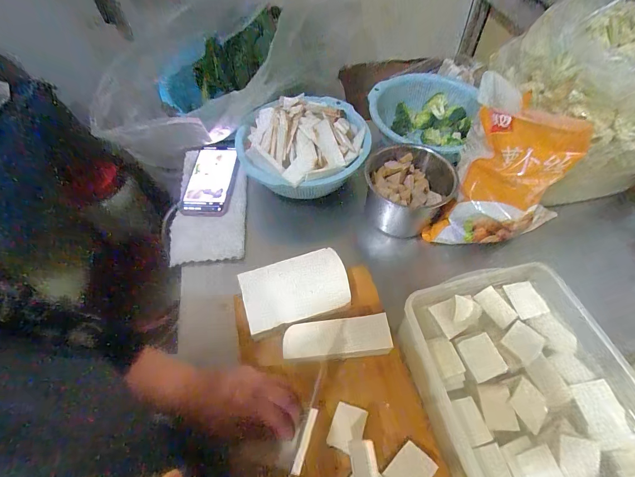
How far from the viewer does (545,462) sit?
31.0 cm

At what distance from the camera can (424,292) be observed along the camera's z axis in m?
0.374

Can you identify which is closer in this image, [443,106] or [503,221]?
[503,221]

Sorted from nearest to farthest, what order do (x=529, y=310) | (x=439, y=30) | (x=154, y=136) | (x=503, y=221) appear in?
(x=529, y=310) < (x=503, y=221) < (x=154, y=136) < (x=439, y=30)

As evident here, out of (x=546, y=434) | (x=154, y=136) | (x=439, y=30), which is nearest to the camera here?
(x=546, y=434)

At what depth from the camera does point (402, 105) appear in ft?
2.185

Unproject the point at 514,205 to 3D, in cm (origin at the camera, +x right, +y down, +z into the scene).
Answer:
(26.7, -4.4, 44.6)

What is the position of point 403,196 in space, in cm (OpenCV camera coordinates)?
(13.5, -6.5, 51.6)

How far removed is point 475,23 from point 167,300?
3.550 feet

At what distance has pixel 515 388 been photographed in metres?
0.345

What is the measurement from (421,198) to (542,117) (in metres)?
0.189

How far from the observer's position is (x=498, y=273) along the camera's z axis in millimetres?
383

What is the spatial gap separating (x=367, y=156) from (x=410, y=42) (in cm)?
61.7

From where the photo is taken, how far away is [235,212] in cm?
53.2

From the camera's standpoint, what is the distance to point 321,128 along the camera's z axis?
20.76 inches

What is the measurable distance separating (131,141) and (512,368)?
745 millimetres

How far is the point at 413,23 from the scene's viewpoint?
88.0 cm

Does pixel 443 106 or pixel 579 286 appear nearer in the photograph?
pixel 579 286

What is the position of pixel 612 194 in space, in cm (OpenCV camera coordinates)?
(51.5, -7.6, 57.5)

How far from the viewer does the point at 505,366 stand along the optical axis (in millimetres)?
356

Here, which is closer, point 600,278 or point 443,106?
point 600,278

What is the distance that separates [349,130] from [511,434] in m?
0.472

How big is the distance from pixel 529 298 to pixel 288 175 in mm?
350
